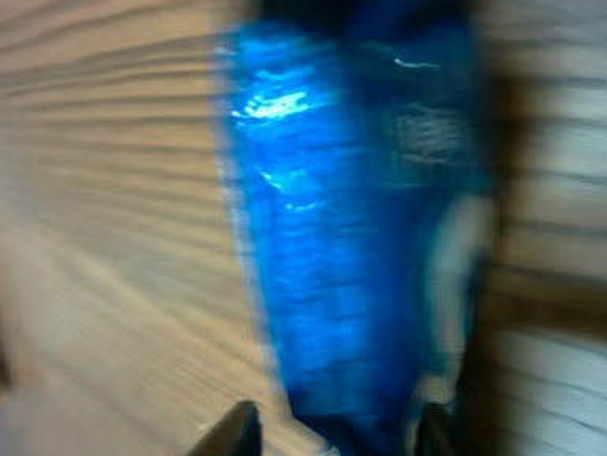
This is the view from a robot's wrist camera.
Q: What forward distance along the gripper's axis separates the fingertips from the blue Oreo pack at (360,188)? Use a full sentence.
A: The gripper's remaining advance to be level with the blue Oreo pack at (360,188) is 0.2 inches.
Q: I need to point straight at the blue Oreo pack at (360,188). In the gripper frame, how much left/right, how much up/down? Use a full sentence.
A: The gripper should go 0.2 inches to the right and 1.8 inches up.
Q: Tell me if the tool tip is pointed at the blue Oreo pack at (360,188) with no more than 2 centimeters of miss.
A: Nope.
